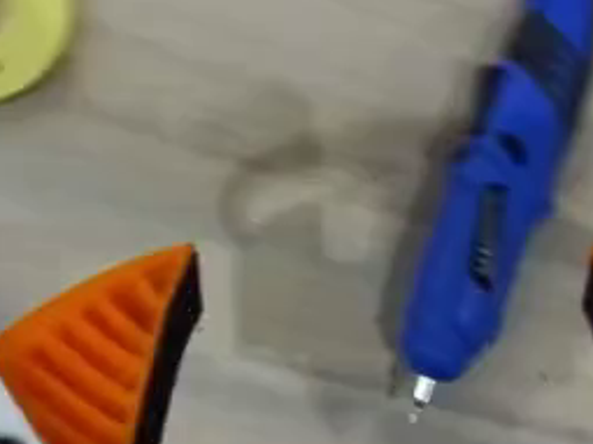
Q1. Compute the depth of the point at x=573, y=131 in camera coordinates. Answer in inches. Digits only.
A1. 15.4

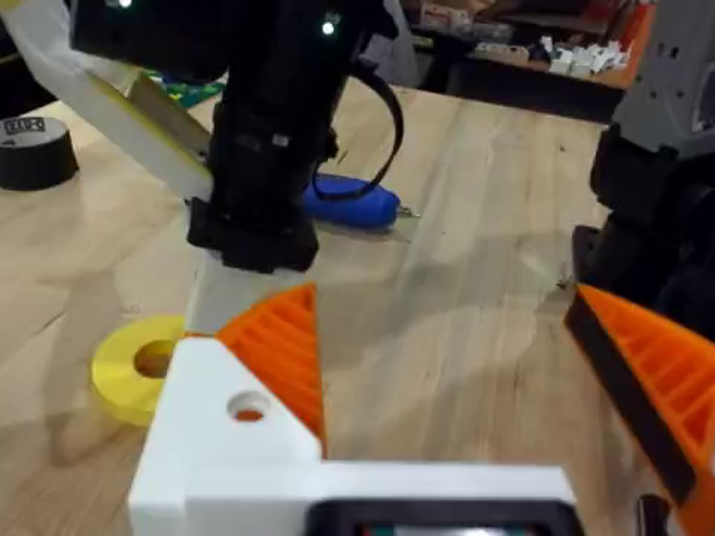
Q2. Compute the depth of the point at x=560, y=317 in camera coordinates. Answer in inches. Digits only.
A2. 18.7

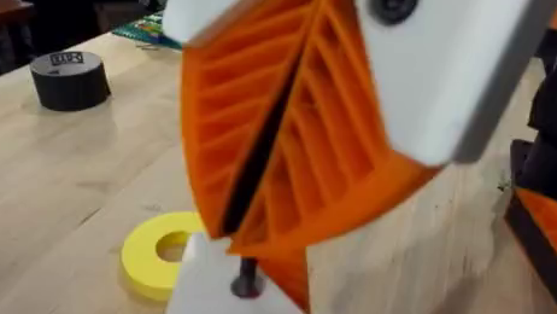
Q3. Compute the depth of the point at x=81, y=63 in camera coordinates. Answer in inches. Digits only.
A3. 23.8

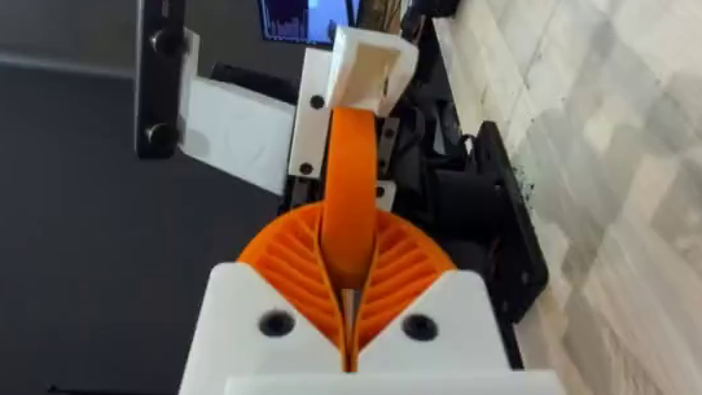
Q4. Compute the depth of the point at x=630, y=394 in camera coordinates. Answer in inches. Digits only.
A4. 10.2

